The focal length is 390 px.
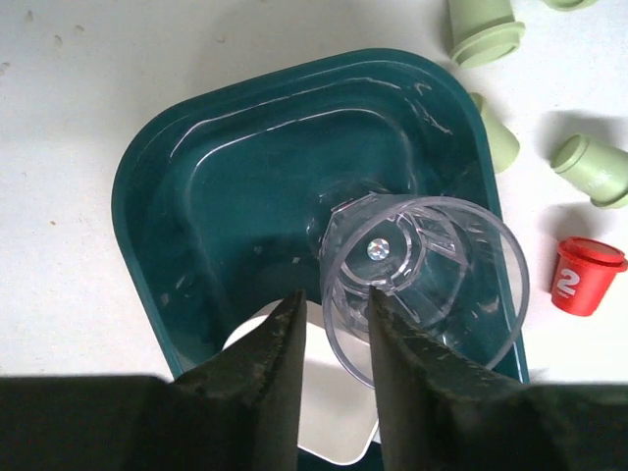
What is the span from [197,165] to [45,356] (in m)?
0.15

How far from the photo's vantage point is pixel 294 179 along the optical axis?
0.711ft

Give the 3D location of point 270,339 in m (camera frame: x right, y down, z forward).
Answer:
(-0.011, 0.025, 0.095)

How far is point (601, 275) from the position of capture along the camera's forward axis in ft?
0.69

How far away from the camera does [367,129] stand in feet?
0.68

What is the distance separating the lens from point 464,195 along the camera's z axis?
0.18 meters

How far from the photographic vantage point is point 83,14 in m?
0.19

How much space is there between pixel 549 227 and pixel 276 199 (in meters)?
0.17

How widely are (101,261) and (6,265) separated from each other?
0.06 m

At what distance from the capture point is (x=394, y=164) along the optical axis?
213 millimetres

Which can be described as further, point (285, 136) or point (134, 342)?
point (134, 342)

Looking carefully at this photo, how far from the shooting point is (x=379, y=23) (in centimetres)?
20.7

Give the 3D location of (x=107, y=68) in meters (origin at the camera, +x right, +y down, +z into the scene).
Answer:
(-0.108, -0.088, 0.199)

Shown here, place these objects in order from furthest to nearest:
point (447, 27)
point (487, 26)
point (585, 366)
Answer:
point (585, 366), point (447, 27), point (487, 26)

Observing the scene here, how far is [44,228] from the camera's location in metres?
0.22

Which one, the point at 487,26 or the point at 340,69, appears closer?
the point at 340,69

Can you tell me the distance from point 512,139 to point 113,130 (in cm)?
21.5

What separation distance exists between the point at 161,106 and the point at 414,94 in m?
0.13

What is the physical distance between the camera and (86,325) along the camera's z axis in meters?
0.23

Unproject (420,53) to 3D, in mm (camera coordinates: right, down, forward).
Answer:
(58, -101, 211)

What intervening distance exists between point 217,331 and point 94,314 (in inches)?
3.03

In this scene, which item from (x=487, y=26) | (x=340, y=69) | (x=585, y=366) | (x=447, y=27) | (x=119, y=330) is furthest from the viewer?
(x=585, y=366)
